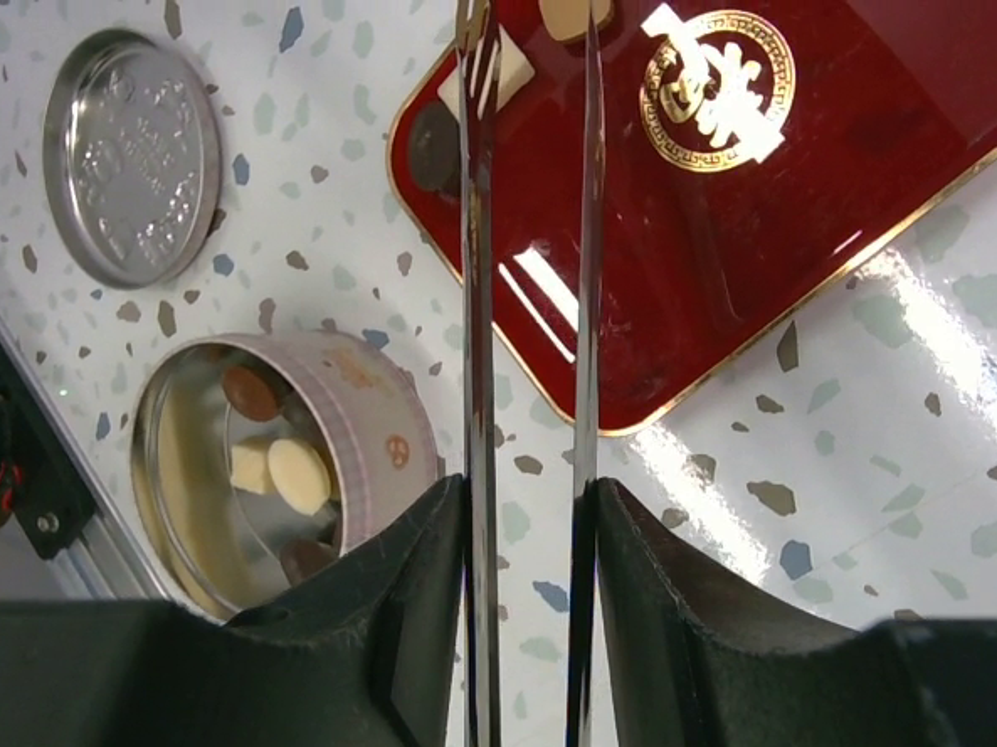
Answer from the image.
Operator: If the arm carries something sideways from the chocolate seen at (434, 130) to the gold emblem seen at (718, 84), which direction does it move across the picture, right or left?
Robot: right
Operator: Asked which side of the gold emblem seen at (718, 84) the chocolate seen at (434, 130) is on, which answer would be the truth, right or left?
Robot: left
